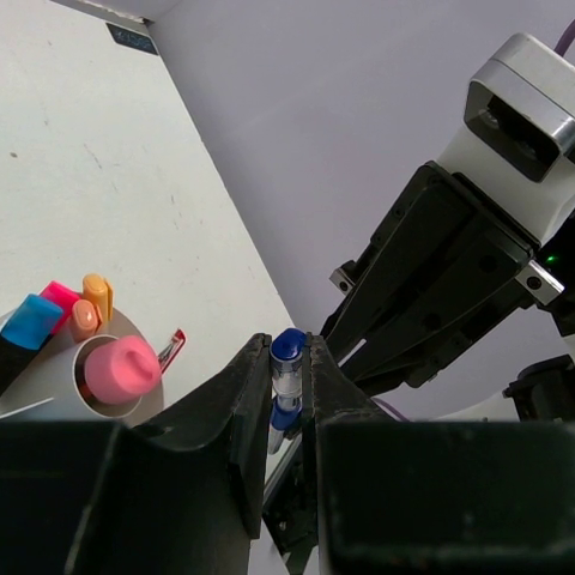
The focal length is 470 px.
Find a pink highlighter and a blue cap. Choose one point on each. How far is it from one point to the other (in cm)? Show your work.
Pink highlighter: pixel (123, 370), depth ≈ 31.0 cm
Blue cap: pixel (35, 318), depth ≈ 31.3 cm
Offset across the image ≈ 7.1 cm
Depth offset = 31.3 - 31.0 = 0.3 cm
Straight-line distance = √(offset across the image² + depth offset²) = √(7.1² + 0.3²) = 7.1 cm
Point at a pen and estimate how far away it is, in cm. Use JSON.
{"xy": [96, 290], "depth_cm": 35.0}
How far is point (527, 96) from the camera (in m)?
0.157
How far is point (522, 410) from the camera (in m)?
0.515
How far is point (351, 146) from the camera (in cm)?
81.1
